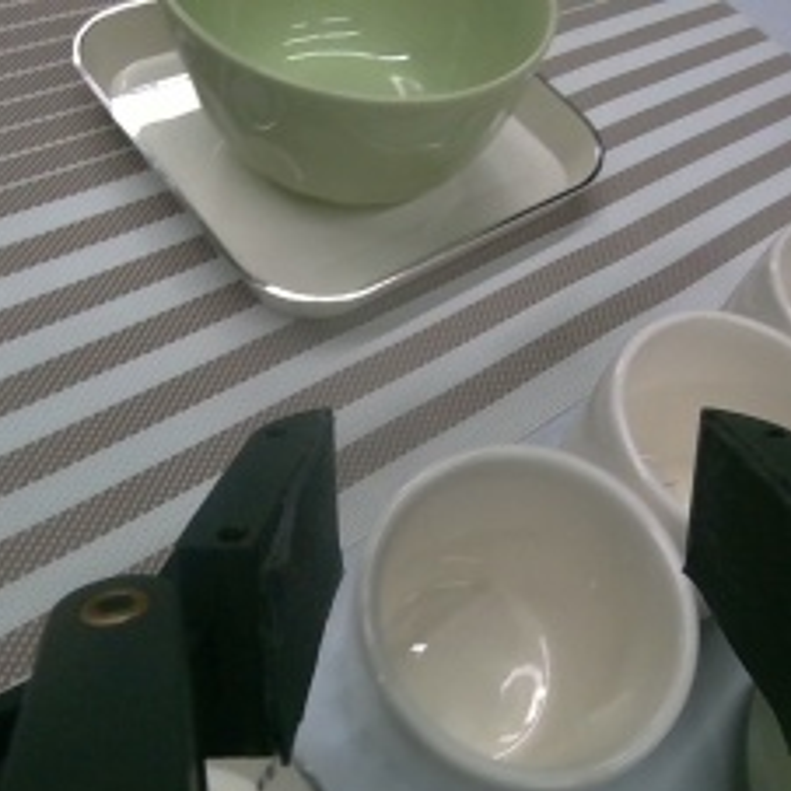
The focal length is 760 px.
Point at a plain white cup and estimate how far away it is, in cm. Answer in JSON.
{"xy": [526, 603], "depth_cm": 19.4}
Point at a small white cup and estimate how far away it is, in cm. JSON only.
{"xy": [705, 358], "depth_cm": 19.0}
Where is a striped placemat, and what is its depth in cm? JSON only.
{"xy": [1, 362], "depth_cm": 21.3}
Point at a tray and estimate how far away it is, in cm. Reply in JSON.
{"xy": [320, 253], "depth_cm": 25.1}
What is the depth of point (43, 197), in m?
0.244
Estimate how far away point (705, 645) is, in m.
0.211
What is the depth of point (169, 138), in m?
0.265
